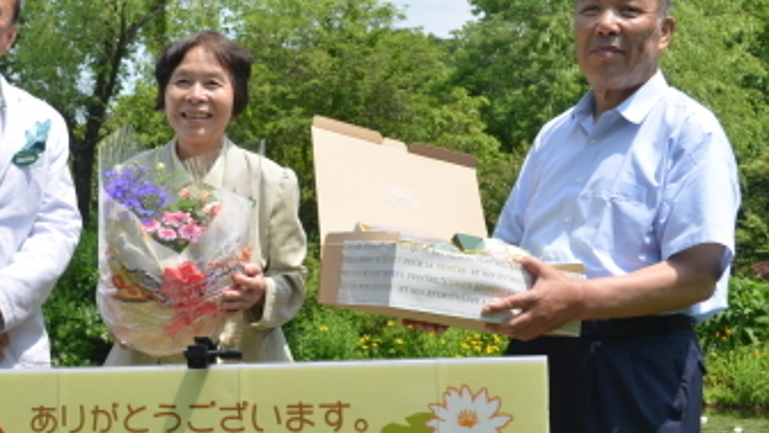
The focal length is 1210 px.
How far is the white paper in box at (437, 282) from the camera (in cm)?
189.9
